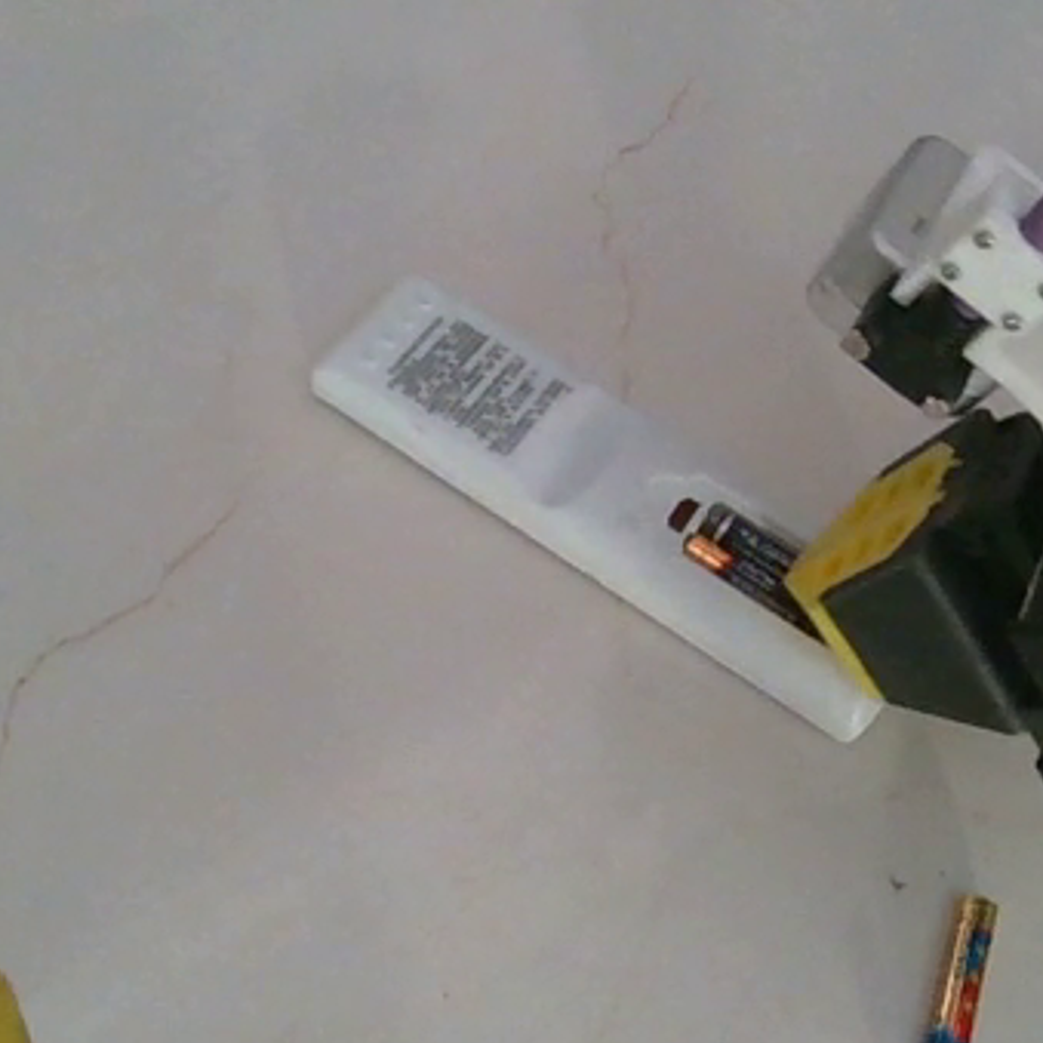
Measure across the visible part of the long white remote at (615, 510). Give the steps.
Real size: about 4.7 cm
Opposite edges: (578, 568), (668, 432)
Apparent size = sqrt((668 - 578)^2 + (568 - 432)^2) = 163 px
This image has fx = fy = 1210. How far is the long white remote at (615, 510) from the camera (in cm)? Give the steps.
Distance from the camera = focal length * real size / apparent size = 1210 * 4.7 / 163 = 34.9 cm
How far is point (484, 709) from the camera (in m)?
0.319
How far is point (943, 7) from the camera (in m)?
0.479
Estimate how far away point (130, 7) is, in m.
0.400
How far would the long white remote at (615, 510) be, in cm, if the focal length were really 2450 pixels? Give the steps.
Distance from the camera = focal length * real size / apparent size = 2450 * 4.7 / 163 = 70.6 cm
